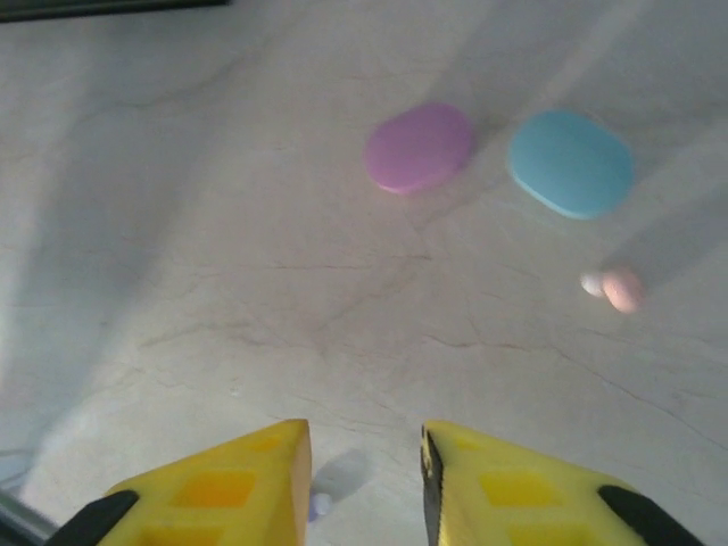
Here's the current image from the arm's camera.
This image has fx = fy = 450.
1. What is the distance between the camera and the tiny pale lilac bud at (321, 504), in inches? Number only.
10.8
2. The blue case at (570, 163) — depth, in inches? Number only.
8.3
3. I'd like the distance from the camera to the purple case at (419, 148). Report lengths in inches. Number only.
9.4
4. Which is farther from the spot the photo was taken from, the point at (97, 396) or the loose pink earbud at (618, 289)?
point at (97, 396)
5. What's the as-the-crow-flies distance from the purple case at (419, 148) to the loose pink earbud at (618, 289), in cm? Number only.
12.4
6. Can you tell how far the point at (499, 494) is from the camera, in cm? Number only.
7.1
